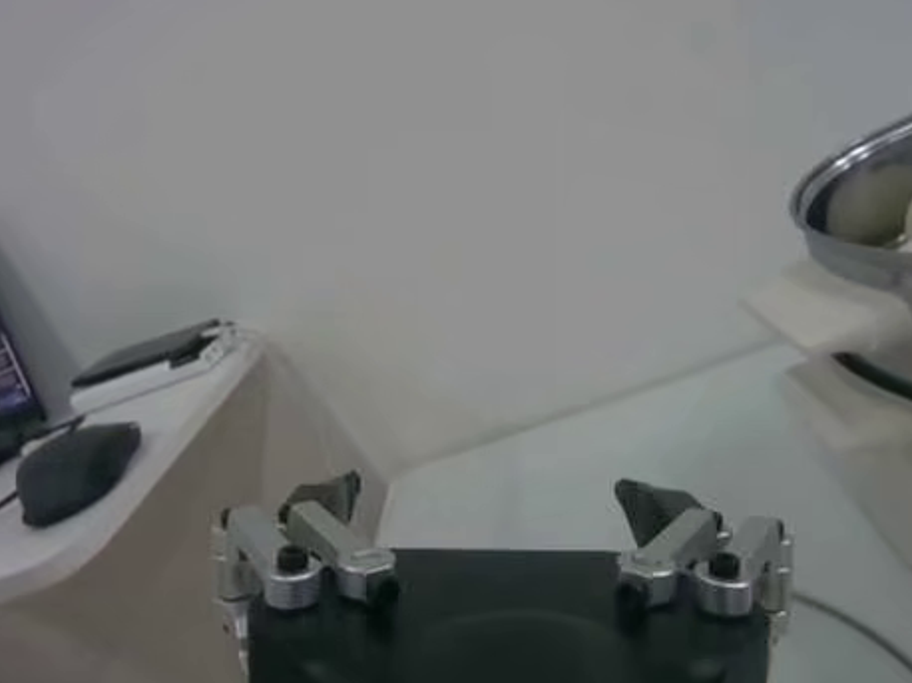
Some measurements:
The handle @ x=835, y=315 — how long is it? (in cm) That's around 7.1 cm.
I'd like the distance from the camera to the handle @ x=835, y=315. (in cm) Roughly 29.8 cm from the viewpoint.
